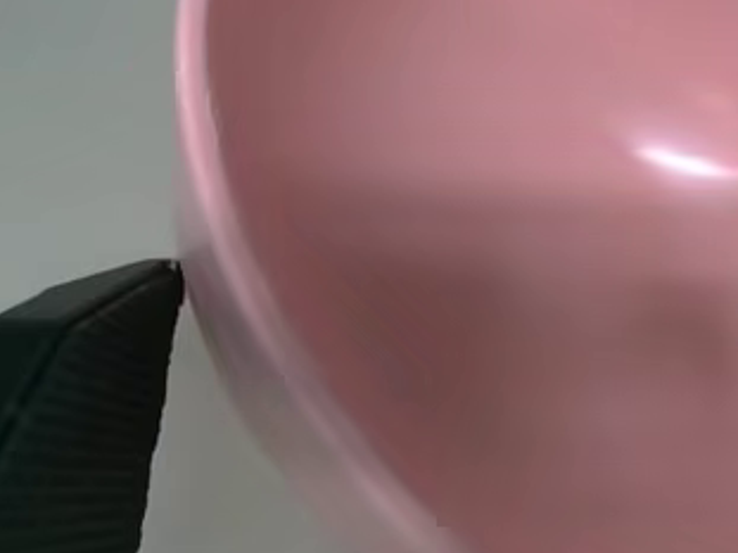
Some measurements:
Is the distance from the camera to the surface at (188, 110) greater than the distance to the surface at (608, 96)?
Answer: nope
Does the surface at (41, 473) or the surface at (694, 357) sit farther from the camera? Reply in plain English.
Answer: The surface at (694, 357) is more distant.
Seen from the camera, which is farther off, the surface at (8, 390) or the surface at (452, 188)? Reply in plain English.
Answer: Probably the surface at (452, 188).
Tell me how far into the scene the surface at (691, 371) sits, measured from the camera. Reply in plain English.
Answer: It's 16.1 cm away.
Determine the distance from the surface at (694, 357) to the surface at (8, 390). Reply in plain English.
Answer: That's roughly 12.4 cm.
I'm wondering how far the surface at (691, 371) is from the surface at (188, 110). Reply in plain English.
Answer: Estimated: 10.3 cm.
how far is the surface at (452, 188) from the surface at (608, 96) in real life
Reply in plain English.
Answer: Best guess: 4.0 cm.
